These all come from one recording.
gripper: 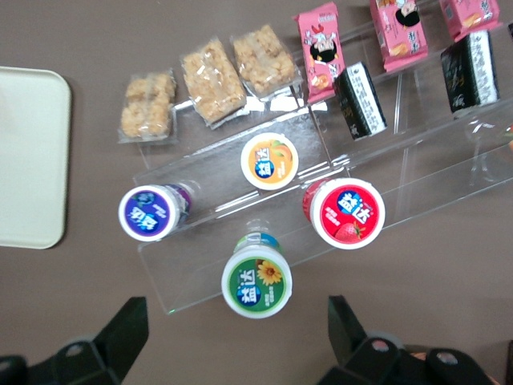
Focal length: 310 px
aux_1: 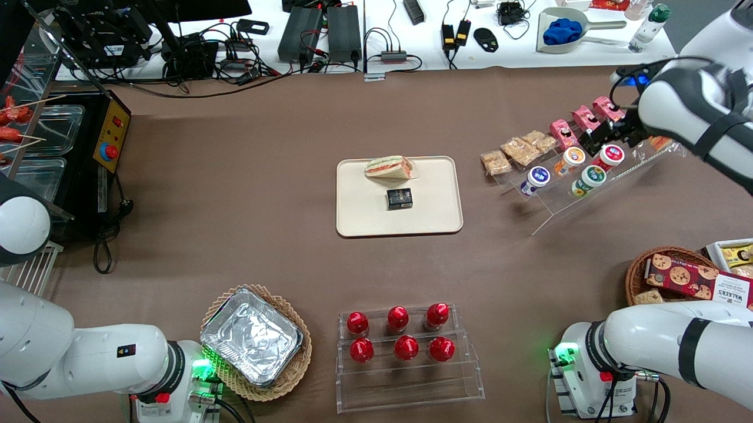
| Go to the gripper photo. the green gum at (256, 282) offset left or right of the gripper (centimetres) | 0.7 to the right |
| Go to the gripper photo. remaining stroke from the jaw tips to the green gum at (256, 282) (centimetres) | 7.9 |
